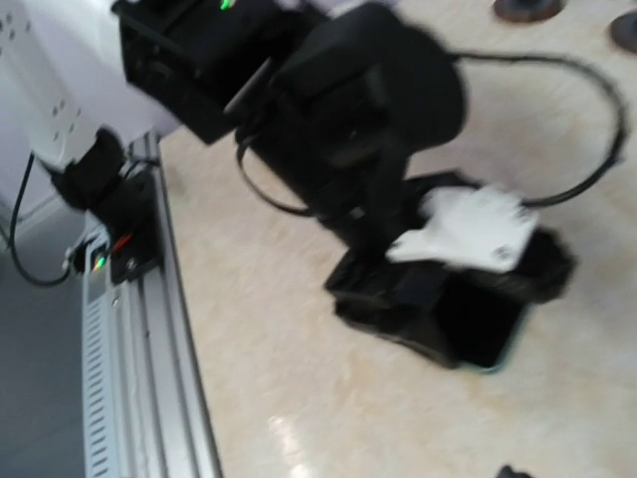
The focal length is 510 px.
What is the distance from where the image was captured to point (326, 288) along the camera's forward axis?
325mm

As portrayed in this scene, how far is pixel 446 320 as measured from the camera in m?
0.36

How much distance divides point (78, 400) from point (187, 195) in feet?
0.90

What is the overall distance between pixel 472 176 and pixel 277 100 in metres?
0.27

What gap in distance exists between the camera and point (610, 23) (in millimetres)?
497

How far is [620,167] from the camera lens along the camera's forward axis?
1.263 feet

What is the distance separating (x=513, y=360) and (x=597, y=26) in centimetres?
41.8

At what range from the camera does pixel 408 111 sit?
0.661ft

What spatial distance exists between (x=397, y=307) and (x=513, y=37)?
16.83 inches

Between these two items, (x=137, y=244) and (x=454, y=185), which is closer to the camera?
(x=454, y=185)

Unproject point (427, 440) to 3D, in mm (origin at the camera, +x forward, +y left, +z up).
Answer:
(318, -75, -133)

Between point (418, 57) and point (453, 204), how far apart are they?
0.308ft

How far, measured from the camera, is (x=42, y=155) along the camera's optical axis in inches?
19.01

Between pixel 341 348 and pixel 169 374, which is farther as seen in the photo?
pixel 169 374

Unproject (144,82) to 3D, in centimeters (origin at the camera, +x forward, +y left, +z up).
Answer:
(24.8, 8.7, 8.1)

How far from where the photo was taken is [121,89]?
0.73m

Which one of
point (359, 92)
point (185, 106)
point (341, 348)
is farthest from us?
point (341, 348)

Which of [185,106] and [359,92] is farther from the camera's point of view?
[185,106]

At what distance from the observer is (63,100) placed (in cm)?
45.1

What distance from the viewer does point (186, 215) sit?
0.59 metres

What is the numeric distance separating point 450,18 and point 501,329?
47.0 cm

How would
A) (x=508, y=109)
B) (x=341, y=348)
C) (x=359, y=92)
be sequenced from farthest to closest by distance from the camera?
(x=508, y=109) → (x=341, y=348) → (x=359, y=92)

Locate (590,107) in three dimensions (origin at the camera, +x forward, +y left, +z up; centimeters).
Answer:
(44.0, -26.5, 12.6)
